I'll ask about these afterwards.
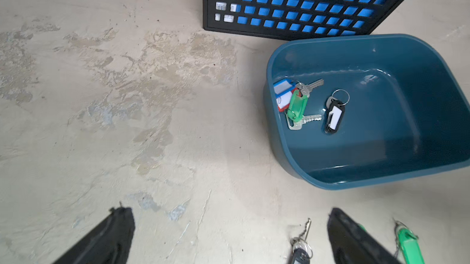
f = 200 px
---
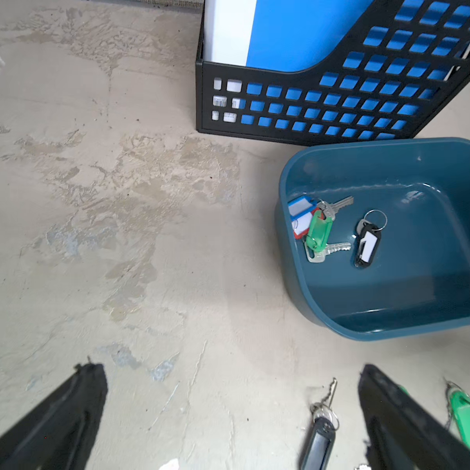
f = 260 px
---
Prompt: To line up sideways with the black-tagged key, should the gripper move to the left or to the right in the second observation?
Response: right

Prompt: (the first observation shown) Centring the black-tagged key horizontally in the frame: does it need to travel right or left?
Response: left

